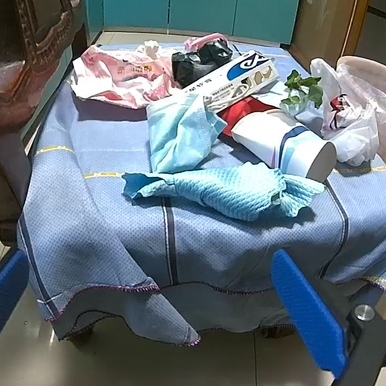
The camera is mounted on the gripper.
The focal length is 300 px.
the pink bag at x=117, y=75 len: 14.1 centimeters
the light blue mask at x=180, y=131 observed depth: 28.3 centimeters
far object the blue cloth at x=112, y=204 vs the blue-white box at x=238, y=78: the blue-white box
